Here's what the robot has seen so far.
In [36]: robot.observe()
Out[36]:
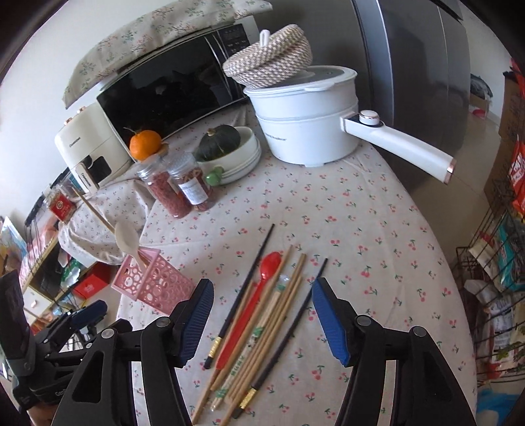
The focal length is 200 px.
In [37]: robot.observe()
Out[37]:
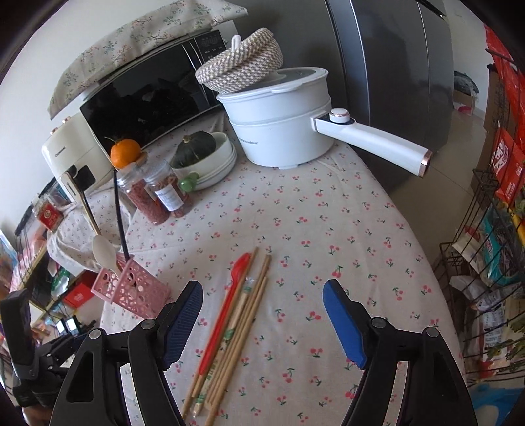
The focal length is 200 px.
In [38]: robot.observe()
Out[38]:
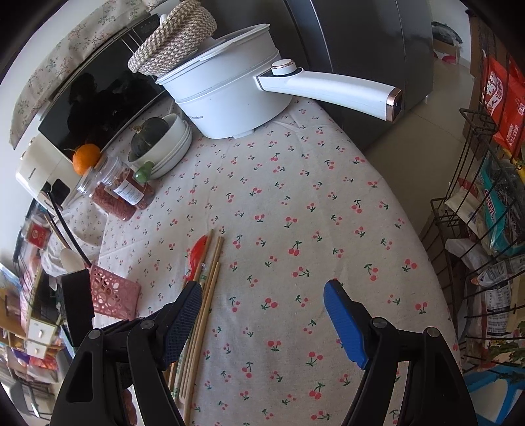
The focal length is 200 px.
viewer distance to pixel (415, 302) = 0.14 m
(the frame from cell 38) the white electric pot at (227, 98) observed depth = 0.27 m
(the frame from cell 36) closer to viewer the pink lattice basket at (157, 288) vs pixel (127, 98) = The pink lattice basket at (157, 288)
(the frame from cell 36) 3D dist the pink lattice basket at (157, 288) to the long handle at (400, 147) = 0.40 m
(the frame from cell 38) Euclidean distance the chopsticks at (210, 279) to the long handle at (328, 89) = 0.27 m
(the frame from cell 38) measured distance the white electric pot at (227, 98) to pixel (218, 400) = 0.41 m
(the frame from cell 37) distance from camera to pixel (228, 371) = 0.20 m
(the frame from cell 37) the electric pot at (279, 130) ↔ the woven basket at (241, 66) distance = 0.14 m
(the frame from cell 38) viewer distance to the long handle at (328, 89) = 0.18 m
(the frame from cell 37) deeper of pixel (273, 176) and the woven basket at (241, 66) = Pixel (273, 176)
